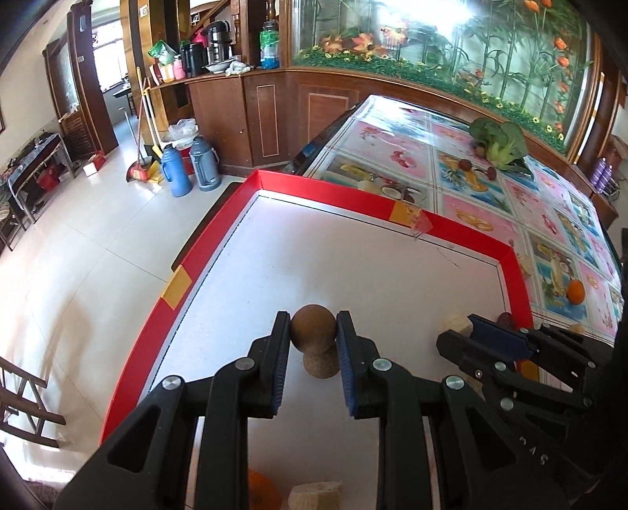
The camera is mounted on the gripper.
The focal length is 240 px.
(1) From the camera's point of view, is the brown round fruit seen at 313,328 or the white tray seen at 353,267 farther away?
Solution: white tray
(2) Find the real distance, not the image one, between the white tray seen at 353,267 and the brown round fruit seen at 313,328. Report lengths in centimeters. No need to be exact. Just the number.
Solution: 8
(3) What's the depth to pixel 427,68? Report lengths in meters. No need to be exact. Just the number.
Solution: 0.84
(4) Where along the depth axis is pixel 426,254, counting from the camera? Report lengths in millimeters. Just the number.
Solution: 193
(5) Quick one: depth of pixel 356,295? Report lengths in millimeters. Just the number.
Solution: 164
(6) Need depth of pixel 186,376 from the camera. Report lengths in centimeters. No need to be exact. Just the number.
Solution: 12
